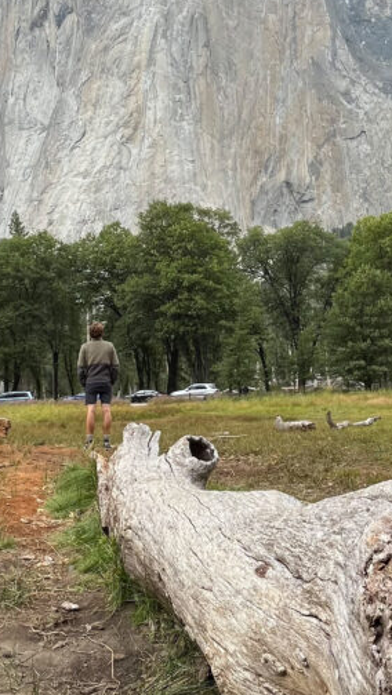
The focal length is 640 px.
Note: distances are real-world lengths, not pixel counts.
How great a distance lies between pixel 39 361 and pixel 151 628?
44.6 m

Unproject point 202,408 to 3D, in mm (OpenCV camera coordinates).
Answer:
(323, 2585, 29156)

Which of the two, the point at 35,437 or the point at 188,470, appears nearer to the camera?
the point at 188,470

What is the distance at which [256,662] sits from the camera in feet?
9.17

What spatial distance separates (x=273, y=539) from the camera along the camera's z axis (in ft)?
10.8

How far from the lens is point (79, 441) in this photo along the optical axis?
1387 centimetres

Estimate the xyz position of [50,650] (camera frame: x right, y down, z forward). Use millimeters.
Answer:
(-765, 1583, 3734)

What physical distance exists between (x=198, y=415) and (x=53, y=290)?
2437cm

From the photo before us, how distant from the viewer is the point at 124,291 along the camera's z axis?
4391 cm

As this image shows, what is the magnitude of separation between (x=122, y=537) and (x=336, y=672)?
8.84 feet

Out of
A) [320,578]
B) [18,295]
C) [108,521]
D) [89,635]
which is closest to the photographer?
[320,578]

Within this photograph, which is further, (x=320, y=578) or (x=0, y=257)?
(x=0, y=257)

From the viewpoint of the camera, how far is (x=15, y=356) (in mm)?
44998

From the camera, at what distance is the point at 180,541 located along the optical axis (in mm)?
3982

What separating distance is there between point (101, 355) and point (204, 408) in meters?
17.7

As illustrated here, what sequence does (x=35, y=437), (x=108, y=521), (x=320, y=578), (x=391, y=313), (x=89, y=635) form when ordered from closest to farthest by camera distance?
1. (x=320, y=578)
2. (x=89, y=635)
3. (x=108, y=521)
4. (x=35, y=437)
5. (x=391, y=313)

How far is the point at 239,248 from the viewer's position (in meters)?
55.3

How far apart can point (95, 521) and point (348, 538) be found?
156 inches

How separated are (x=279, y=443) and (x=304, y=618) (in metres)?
12.0

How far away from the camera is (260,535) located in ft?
11.3

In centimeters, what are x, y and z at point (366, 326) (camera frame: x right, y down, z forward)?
(1000, -135, 3708)

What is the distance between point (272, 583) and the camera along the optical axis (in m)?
2.94

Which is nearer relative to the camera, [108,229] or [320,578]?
[320,578]
